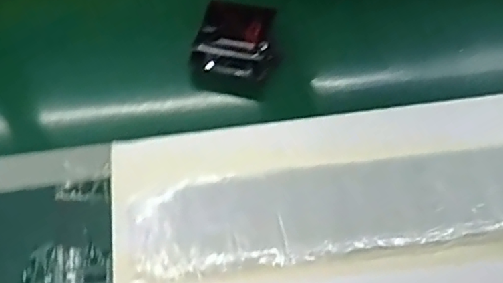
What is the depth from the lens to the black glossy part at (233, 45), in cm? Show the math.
Opposite edges: (192, 43), (272, 57)
Physical size parallel to the image plane ≈ 9.8 cm
Size in pixels = sqrt((272 - 192)^2 + (57 - 43)^2) = 81 px
Focal length ≈ 520 px
Depth = focal length * physical size / size in pixels = 520 * 9.8 / 81 = 62.9 cm
